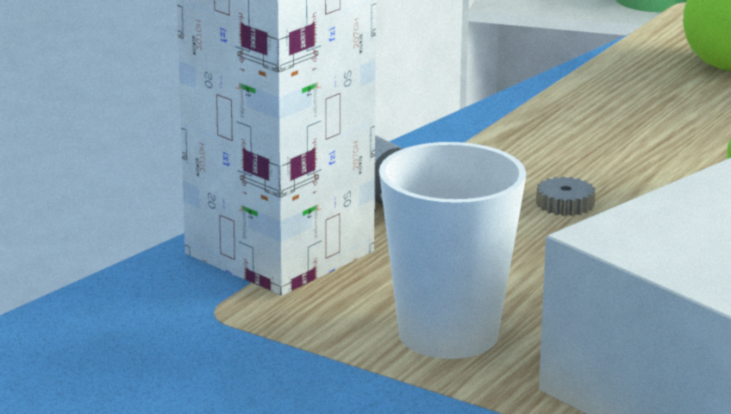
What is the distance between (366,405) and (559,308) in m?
0.10

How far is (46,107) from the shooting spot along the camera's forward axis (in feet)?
11.92

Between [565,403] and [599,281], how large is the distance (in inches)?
2.83

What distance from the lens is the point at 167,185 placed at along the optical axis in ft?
11.01

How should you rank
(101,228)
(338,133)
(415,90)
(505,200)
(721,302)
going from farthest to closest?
(101,228) → (415,90) → (338,133) → (505,200) → (721,302)

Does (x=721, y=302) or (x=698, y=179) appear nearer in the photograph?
(x=721, y=302)

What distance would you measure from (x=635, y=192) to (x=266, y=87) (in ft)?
0.85

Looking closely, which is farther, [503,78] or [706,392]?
[503,78]

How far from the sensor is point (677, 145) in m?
1.28

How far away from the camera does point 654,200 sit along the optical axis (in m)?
1.02

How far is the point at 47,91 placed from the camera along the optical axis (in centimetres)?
369.6

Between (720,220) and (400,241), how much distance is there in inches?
5.83

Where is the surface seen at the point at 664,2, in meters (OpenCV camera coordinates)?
(0.351, -0.241, 2.571)

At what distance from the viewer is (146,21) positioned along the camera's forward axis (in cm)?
400.5

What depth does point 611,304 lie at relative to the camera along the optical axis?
965mm

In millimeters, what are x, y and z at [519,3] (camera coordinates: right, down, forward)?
(183, -241, 2599)

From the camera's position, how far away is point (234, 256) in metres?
1.12
